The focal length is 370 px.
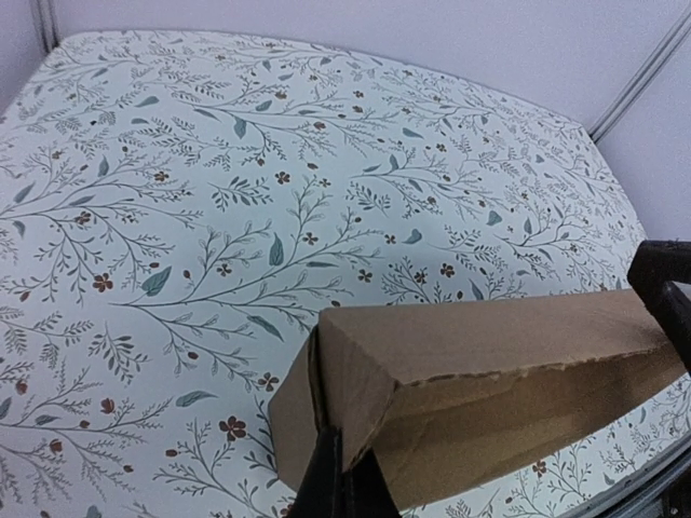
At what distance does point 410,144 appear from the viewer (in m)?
0.47

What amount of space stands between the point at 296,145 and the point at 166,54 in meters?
0.27

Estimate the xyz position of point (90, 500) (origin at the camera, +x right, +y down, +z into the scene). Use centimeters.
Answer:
(-18.1, 17.7, 18.0)

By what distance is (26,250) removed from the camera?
257 millimetres

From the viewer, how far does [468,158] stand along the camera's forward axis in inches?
19.33

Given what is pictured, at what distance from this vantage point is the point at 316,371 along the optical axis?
3.94 inches

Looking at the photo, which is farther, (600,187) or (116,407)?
(600,187)

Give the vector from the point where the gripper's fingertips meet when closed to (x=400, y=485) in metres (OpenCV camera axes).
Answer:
(0.017, 0.016, 0.001)

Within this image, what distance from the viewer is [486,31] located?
54.9 cm

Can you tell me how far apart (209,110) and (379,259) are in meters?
0.27

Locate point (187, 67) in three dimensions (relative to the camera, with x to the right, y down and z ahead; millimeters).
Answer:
(-218, -263, 443)

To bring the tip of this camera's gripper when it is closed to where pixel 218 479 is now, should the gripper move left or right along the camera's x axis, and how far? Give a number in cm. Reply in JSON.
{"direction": "left", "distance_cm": 8.9}

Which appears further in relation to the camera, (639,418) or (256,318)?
(639,418)

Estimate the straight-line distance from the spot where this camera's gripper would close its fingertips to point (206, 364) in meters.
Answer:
0.20

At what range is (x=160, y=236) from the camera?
0.31 meters

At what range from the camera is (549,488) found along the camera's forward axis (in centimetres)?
27.1

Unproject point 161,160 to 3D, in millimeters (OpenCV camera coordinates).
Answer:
(-191, -99, 350)

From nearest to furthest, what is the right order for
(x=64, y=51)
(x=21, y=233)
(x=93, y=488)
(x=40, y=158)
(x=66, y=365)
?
(x=93, y=488)
(x=66, y=365)
(x=21, y=233)
(x=40, y=158)
(x=64, y=51)

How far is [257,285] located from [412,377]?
26.1 cm

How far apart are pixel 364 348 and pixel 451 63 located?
68.2cm

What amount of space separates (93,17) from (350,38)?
0.45 m

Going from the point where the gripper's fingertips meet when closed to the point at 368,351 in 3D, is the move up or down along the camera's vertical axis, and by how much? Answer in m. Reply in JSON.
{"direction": "up", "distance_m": 0.032}

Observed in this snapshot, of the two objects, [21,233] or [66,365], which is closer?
[66,365]

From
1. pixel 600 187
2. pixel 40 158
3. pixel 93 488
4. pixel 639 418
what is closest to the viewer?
pixel 93 488

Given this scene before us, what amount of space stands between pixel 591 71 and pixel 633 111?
0.544 ft

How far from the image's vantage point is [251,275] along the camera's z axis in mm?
312

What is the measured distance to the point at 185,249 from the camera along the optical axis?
30.7 cm
